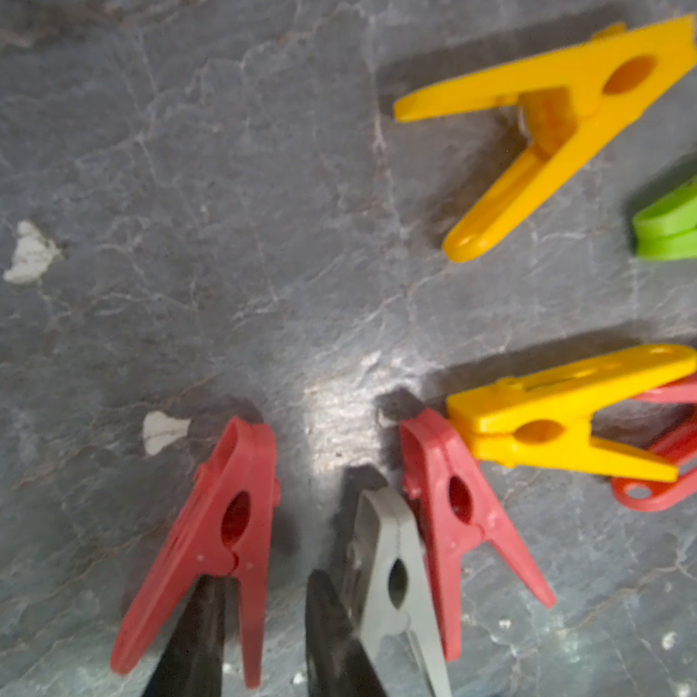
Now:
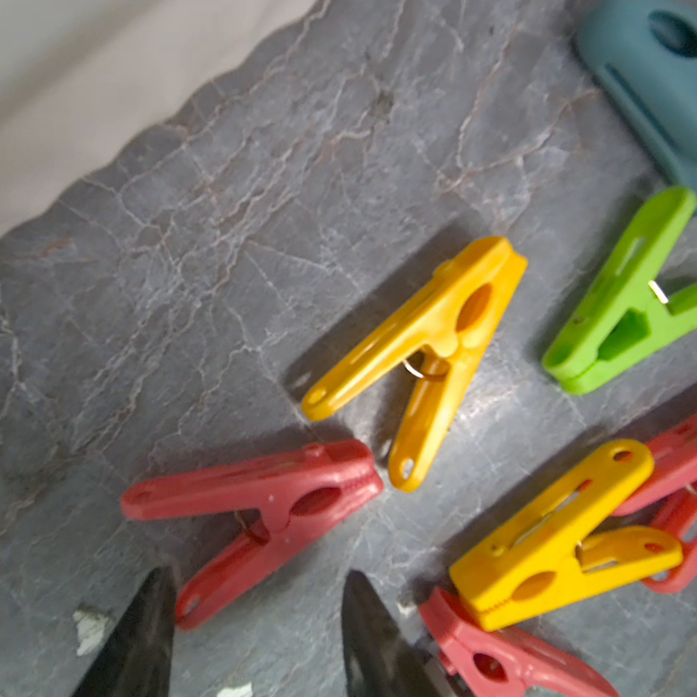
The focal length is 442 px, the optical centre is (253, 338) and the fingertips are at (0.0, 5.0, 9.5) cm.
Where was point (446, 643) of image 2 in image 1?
[432, 451]
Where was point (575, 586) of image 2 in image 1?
[575, 453]
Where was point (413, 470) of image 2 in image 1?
[472, 244]
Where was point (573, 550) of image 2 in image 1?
[590, 414]
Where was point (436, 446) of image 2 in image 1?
[507, 230]
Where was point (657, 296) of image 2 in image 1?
out of view
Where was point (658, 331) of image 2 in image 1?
out of view
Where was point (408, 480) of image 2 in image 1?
[463, 251]
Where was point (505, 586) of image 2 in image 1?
[513, 417]
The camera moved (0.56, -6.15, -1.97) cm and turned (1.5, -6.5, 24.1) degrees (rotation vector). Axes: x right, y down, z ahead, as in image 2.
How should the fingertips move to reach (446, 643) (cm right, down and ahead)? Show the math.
Match in image 1: (432, 451)
Lens distortion: small
Corrected for the turn = (432, 451) rotated by (-1.5, 6.5, -24.1) degrees = (529, 371)
Shift in y = 371 − 643 = -272 px
Pixels from centre = 371 − 338 = 33 px
Depth = (focal length × move down − pixels from centre × move ahead) / shift = (442 × (-6.15) − 33 × (-1.97)) / (-272) = (-2718.3 − (-65.01)) / (-272) = -2653.29 / (-272) = 9.8 cm
Right of the camera ≈ 4.3 cm
Down from the camera ≈ 6.3 cm
From the fingertips = (right, down, depth) − fingertips = (4.3, 6.3, 9.8) − (0.0, 5.0, 9.5) = (4.3, 1.3, 0.3) cm
Between the fingers? maybe
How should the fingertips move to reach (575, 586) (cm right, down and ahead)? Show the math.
Match in image 1: (575, 453)
Lens distortion: small
Corrected for the turn = (575, 453) rotated by (-1.5, 6.5, -24.1) degrees = (684, 309)
Shift in y = 309 − 586 = -277 px
Pixels from centre = 309 − 338 = -29 px
Depth = (focal length × move down − pixels from centre × move ahead) / shift = (442 × (-6.15) − (-29) × (-1.97)) / (-277) = (-2718.3 − 57.13) / (-277) = -2775.43 / (-277) = 10.0 cm
Right of the camera ≈ 7.3 cm
Down from the camera ≈ 5.3 cm
From the fingertips = (right, down, depth) − fingertips = (7.3, 5.3, 10.0) − (0.0, 5.0, 9.5) = (7.3, 0.3, 0.5) cm
Between the fingers? no
